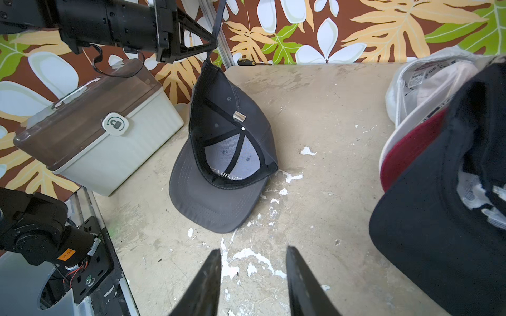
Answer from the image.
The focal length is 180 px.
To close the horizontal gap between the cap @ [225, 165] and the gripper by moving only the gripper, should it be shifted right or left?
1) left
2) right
1
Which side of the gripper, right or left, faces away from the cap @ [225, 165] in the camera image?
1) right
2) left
1
